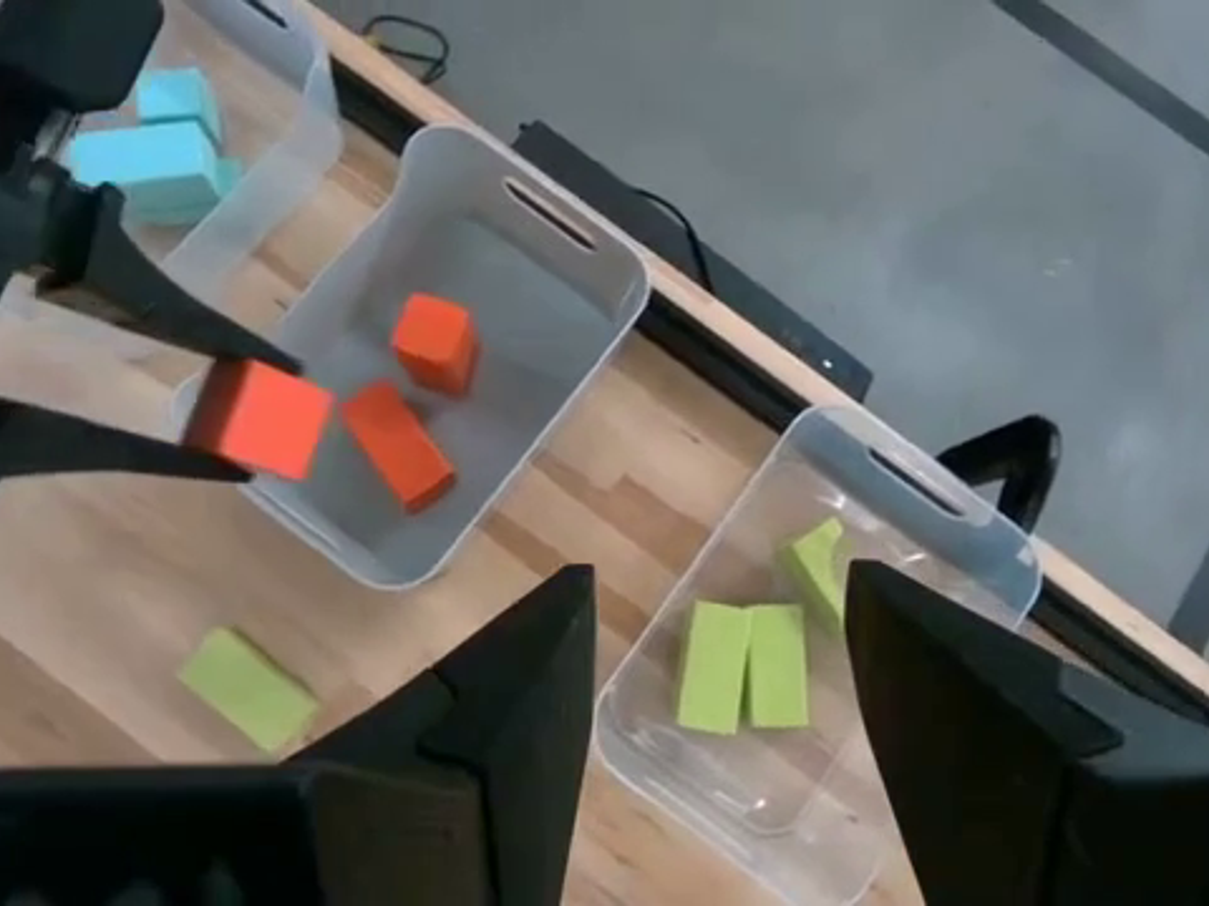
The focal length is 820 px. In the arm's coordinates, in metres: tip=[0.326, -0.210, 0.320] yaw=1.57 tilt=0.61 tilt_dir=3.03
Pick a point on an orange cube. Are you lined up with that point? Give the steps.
Orange cube: pixel (434, 338)
Spot straight below the gripper: (625, 641)
Offset right in the image: about -0.096 m
Offset up in the image: about 0.140 m
Image right, in the arm's axes = (cos(yaw), sin(yaw)) = (cos(1.57), sin(1.57)) = (0.001, 1.000)
Image up, in the arm's axes = (-sin(yaw), cos(yaw)) = (-1.000, 0.001)
Move = offset right * image right + offset up * image up = -0.096 * (0.001, 1.000) + 0.140 * (-1.000, 0.001) = (-0.140, -0.096) m
Target = tip + move = (0.326, -0.210) + (-0.140, -0.096) = (0.186, -0.306) m
Length of the move = sqrt((-0.140)^2 + (-0.096)^2) = 0.170 m
Lined up (within 0.02 m)? 0.170 >= 0.02, so no
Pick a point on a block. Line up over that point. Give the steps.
Block: pixel (232, 678)
Spot straight below the gripper: (625, 641)
Offset right in the image: about -0.196 m
Offset up in the image: about -0.020 m
Image right, in the arm's axes = (cos(yaw), sin(yaw)) = (cos(1.57), sin(1.57)) = (0.001, 1.000)
Image up, in the arm's axes = (-sin(yaw), cos(yaw)) = (-1.000, 0.001)
Move = offset right * image right + offset up * image up = -0.196 * (0.001, 1.000) + (-0.020) * (-1.000, 0.001) = (0.020, -0.196) m
Target = tip + move = (0.326, -0.210) + (0.020, -0.196) = (0.346, -0.406) m
Length of the move = sqrt(0.020^2 + (-0.196)^2) = 0.197 m
Lined up already (within 0.02 m)? 0.197 >= 0.02, so no
